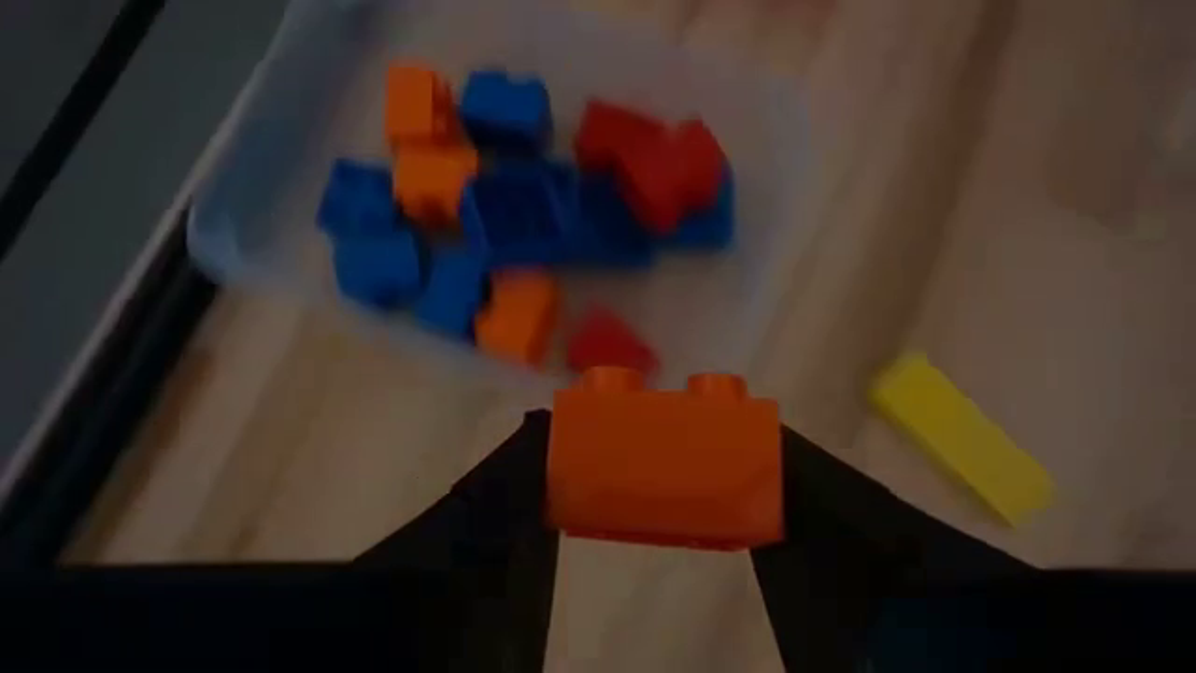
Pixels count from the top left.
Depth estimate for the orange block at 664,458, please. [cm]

8.1 centimeters

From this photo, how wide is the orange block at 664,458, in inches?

0.8 inches

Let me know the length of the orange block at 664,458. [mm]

31 millimeters

